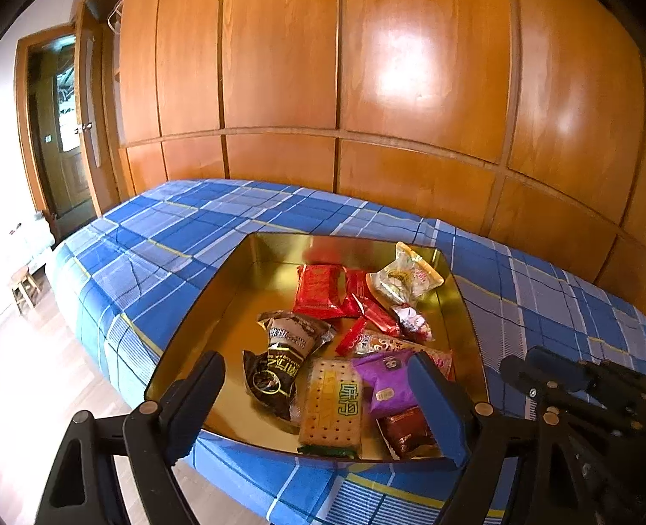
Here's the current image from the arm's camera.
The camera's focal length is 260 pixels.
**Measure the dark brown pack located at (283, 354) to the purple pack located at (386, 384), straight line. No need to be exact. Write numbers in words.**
nine centimetres

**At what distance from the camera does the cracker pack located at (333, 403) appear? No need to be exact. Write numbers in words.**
nineteen centimetres

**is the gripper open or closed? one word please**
open

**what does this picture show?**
a gold tray of assorted packaged snacks sits on a blue checked cloth in front of a curved wood-paneled wall, with black gripper parts at the bottom edge.

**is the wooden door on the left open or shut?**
it's open

